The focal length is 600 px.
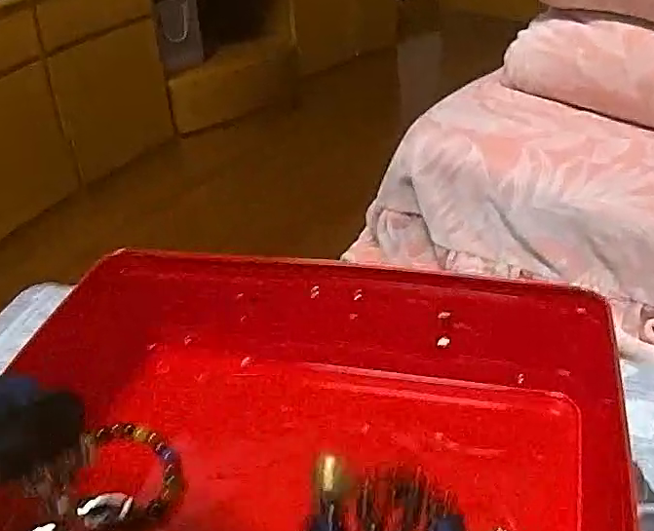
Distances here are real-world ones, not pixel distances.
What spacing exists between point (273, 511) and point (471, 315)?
0.405 feet

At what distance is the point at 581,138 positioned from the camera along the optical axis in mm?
678

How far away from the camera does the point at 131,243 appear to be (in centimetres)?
141.5

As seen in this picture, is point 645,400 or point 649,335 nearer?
point 645,400

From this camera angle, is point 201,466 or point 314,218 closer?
point 201,466

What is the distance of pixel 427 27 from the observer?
3.165m

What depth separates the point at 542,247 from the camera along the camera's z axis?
625 millimetres

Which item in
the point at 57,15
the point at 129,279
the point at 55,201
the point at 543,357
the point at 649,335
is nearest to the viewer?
the point at 543,357

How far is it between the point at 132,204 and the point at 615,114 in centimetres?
125.0

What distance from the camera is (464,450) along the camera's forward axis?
0.256 meters

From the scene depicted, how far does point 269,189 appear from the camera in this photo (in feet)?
5.169

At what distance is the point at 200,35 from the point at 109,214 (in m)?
0.694

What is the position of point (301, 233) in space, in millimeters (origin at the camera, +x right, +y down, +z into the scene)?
(-59, -75, 1389)

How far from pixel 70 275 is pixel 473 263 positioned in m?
1.017

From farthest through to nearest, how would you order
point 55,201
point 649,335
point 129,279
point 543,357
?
point 55,201 → point 649,335 → point 129,279 → point 543,357

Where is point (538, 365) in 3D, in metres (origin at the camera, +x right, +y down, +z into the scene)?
(0.099, 0.045, 0.267)

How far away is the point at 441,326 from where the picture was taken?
273mm

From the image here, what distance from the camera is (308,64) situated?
7.411 feet

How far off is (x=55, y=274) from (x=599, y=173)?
1209 mm

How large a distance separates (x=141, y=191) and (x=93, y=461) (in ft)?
4.759

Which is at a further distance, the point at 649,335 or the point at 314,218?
the point at 314,218

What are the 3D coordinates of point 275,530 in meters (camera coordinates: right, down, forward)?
(-0.023, 0.109, 0.231)

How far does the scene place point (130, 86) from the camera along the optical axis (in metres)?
1.640
